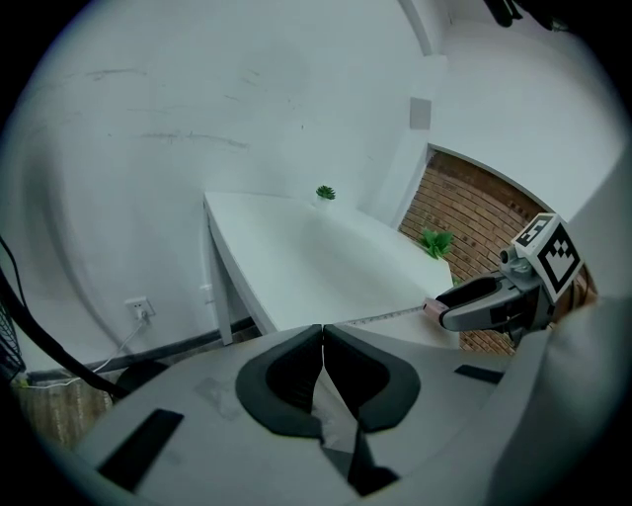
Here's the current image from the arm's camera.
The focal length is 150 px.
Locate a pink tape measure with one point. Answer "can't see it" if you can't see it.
433,306
